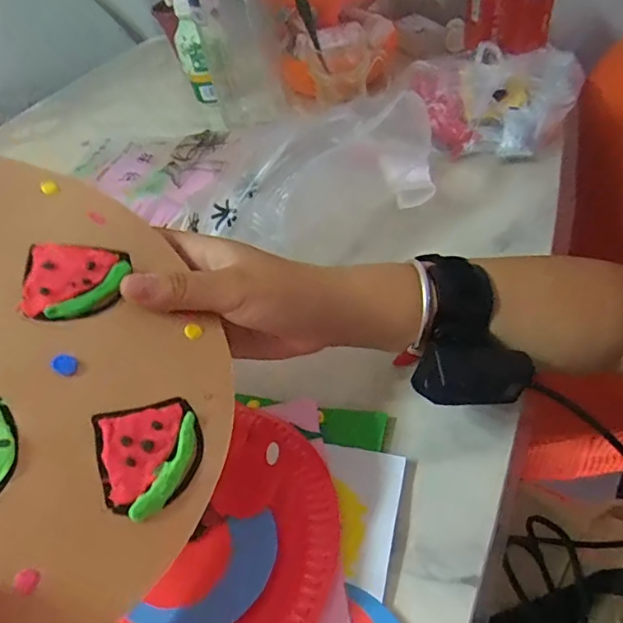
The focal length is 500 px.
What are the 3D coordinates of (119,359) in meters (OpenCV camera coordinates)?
(-0.087, 0.022, 0.229)

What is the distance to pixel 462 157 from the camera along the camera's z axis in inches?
21.32

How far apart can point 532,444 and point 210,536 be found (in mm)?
468

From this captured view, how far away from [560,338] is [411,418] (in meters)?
0.108

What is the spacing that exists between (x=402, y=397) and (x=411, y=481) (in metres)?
0.063

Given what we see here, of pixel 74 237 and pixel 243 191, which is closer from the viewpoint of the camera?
pixel 74 237

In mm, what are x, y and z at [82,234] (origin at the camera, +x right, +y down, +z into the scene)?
(-118, -39, 263)

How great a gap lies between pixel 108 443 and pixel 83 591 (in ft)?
0.179

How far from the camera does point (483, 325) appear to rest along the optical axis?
311mm

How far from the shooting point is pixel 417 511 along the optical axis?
0.295 meters

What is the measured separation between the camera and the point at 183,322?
0.256 metres

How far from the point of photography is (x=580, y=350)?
31.0cm

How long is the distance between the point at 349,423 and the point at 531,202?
304 mm

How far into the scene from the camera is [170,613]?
0.261 m

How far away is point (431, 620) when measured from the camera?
0.841ft

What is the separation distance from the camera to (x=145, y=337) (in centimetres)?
24.0

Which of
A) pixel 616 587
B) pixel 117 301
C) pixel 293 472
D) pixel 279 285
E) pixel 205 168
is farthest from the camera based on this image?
pixel 205 168

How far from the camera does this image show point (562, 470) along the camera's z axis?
618 mm

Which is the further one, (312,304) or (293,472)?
(293,472)

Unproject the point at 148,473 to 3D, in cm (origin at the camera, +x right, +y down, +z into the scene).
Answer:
(-6.9, 6.9, 21.2)

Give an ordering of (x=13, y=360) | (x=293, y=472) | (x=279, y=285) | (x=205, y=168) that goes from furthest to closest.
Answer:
1. (x=205, y=168)
2. (x=293, y=472)
3. (x=279, y=285)
4. (x=13, y=360)

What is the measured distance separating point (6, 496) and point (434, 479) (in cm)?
22.8

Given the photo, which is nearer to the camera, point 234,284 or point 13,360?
point 13,360
